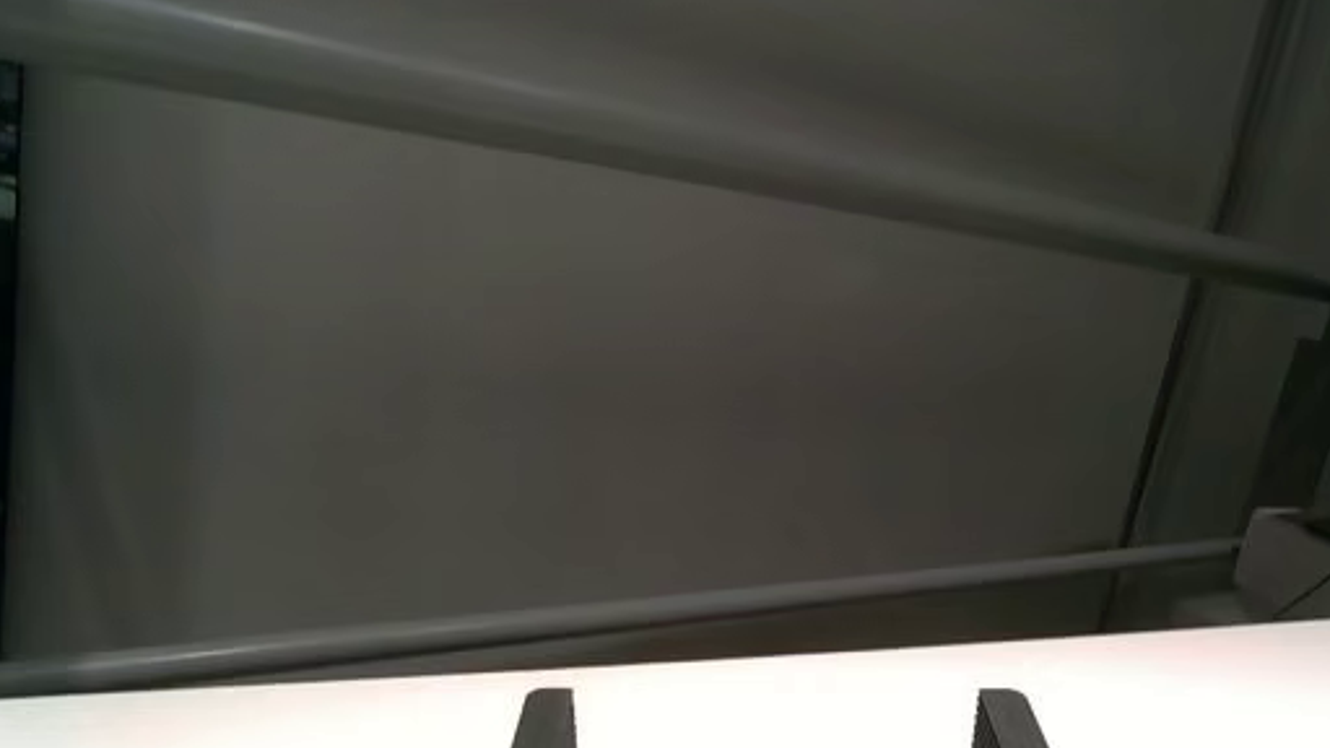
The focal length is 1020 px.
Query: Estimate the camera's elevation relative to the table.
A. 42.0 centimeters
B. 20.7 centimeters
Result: B.
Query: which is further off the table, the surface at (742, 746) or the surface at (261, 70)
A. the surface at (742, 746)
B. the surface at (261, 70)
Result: B.
